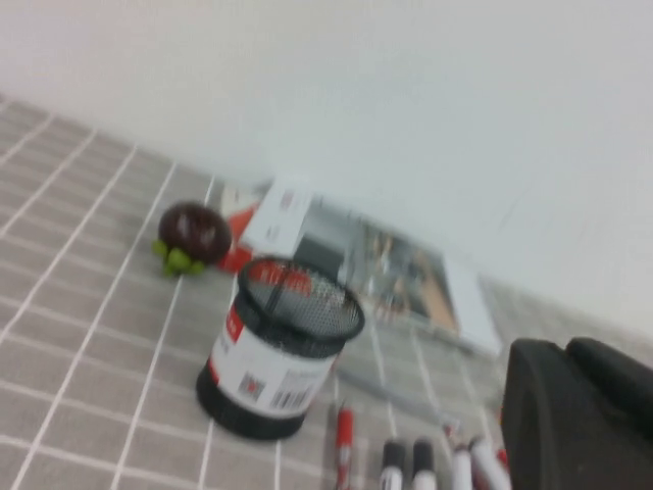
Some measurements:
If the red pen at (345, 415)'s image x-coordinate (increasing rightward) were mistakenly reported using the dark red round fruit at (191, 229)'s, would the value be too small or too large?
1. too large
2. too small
2.

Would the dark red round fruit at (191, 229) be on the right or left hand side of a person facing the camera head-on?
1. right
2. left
1.

